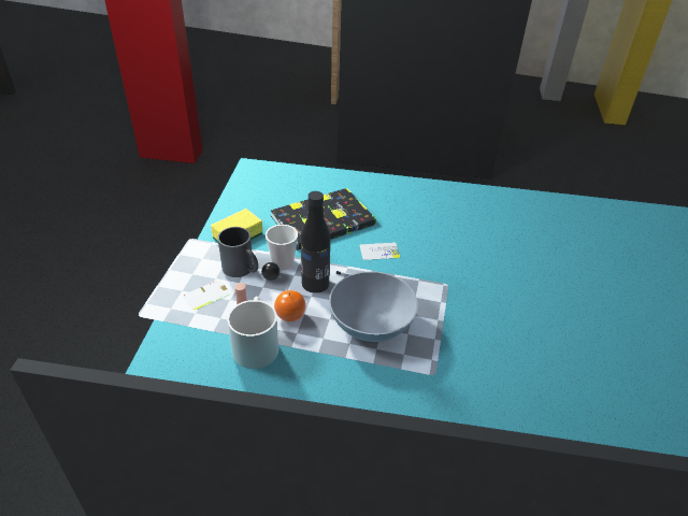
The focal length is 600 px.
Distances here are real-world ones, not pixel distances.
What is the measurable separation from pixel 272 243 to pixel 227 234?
10.9cm

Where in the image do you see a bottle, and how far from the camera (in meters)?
(315, 246), 1.193 meters

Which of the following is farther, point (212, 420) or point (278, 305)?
point (278, 305)

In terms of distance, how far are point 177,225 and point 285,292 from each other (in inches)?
63.47

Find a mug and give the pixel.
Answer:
[239,255]

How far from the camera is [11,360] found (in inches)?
81.71

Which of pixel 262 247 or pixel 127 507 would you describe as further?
pixel 262 247

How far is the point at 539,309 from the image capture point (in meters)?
1.263

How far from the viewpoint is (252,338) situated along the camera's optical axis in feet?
3.495

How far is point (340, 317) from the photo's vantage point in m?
1.198

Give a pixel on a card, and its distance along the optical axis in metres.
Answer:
(380, 251), 1.387 metres

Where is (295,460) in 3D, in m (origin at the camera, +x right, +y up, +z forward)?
(-0.067, -0.276, 0.821)

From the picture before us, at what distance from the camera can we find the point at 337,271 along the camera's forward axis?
1320 millimetres

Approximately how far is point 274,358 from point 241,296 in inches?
6.24

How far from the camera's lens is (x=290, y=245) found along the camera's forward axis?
1.279 m

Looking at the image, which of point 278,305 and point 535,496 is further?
point 278,305

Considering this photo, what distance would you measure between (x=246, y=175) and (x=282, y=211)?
0.209 meters

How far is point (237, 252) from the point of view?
1260 millimetres

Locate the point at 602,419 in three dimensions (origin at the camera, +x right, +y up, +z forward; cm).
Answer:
(45.5, -28.5, 106.1)

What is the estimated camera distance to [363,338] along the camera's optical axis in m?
1.128
